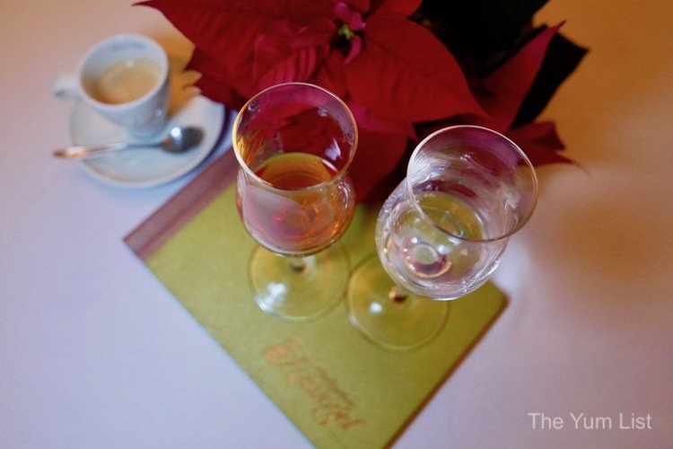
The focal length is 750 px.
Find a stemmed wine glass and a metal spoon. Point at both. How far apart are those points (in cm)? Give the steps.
Stemmed wine glass: at (295, 196), depth ≈ 39.6 cm
Metal spoon: at (167, 145), depth ≈ 51.9 cm
Offset in the image plane ≈ 10.3 cm
Depth offset = 51.9 − 39.6 = 12.3 cm
Straight-line distance = √(offset in the image plane² + depth offset²) = √(10.3² + 12.3²) = 16.0 cm
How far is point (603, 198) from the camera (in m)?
0.51
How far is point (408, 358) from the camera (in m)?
0.47
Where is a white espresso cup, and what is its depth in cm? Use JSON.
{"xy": [123, 83], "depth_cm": 52.2}
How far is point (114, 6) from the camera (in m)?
0.56
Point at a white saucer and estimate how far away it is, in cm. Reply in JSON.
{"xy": [142, 157], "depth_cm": 51.8}
